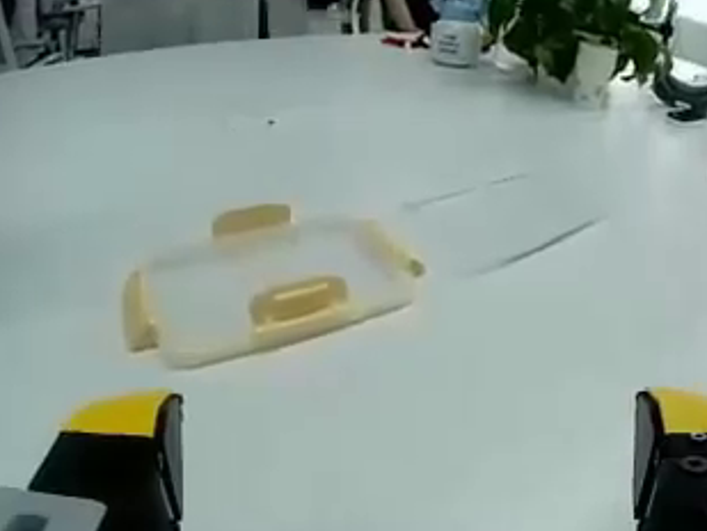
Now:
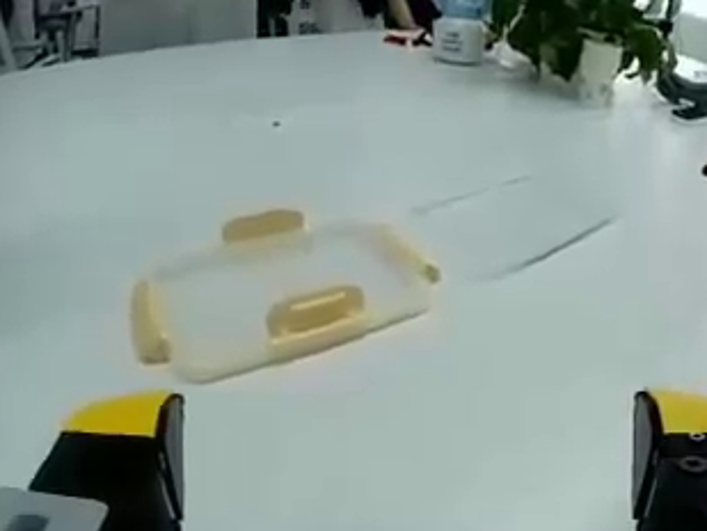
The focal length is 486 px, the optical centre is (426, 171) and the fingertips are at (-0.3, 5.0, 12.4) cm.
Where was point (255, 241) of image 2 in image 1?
[243, 234]
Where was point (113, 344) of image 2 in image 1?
[104, 334]
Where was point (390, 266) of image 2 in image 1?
[373, 260]
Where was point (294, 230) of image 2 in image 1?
[281, 223]
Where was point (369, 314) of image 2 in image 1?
[352, 306]
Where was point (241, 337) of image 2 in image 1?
[228, 328]
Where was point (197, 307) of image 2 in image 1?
[187, 298]
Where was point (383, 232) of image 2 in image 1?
[369, 227]
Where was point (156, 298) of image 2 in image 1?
[147, 288]
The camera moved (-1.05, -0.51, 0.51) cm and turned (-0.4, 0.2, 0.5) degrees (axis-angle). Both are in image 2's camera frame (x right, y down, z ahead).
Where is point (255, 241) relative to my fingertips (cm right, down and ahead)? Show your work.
Match in image 1: (243, 234)
Lens distortion: too large to triangulate
Depth ≈ 32.7 cm
Right of the camera ≈ -12.1 cm
Down from the camera ≈ 4.9 cm
Offset = (right, down, depth) - fingertips = (-12.1, 4.9, 32.7) - (-0.3, 5.0, 12.4) = (-11.8, -0.1, 20.3) cm
Is that point where the fingertips would close? no
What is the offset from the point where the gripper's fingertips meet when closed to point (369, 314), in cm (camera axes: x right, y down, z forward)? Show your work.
Match in image 1: (352, 306)
Lens distortion: too large to triangulate
Depth ≈ 29.0 cm
Right of the camera ≈ -3.5 cm
Down from the camera ≈ 8.8 cm
Offset = (right, down, depth) - fingertips = (-3.5, 8.8, 29.0) - (-0.3, 5.0, 12.4) = (-3.2, 3.8, 16.6) cm
Is that point where the fingertips would close? no
